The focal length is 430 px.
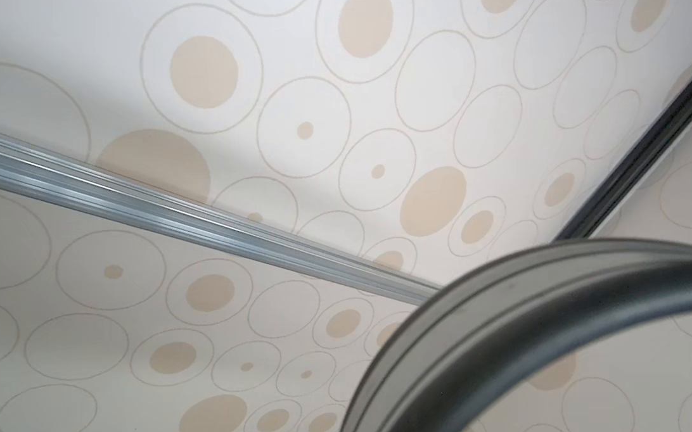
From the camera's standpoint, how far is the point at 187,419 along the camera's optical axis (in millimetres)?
618

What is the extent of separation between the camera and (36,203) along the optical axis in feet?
1.264

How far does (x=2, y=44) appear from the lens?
0.320m

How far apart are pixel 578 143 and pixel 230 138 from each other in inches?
20.31

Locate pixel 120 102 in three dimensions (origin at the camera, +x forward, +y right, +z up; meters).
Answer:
(0.371, -0.193, 0.089)

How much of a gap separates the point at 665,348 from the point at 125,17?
77.5 cm

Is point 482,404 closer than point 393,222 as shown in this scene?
Yes

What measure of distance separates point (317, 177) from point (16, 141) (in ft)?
0.906

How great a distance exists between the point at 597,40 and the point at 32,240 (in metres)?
0.675

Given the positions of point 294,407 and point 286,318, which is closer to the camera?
point 286,318

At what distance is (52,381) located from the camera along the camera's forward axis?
1.598 ft

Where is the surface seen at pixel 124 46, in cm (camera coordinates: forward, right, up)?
(35.3, -17.8, 12.6)

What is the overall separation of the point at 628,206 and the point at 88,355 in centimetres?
83.1

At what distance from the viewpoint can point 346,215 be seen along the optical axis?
21.21 inches

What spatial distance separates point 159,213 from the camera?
0.403 metres

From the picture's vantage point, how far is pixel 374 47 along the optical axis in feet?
1.452

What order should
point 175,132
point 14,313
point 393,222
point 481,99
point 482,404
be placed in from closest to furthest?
point 482,404 → point 175,132 → point 14,313 → point 481,99 → point 393,222

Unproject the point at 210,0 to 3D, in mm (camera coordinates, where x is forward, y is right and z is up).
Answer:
(362, -111, 162)

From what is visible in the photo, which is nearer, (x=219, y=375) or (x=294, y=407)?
(x=219, y=375)

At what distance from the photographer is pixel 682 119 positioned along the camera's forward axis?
0.685 meters

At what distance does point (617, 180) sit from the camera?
72.2cm

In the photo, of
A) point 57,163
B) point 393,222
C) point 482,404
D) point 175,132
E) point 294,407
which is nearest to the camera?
point 482,404
